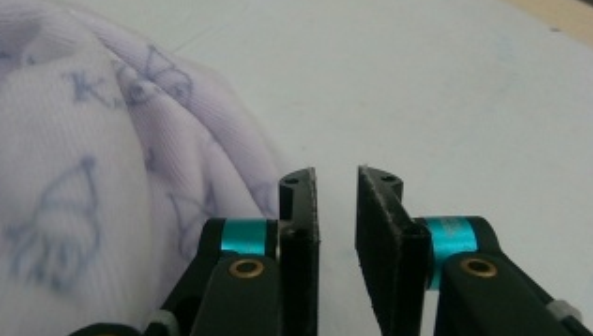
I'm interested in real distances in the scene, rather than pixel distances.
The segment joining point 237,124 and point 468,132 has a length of 4.2 inches.
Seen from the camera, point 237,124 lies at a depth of 6.1 inches.
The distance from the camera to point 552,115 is 7.7 inches.
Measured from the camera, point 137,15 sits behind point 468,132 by 1.2 inches.
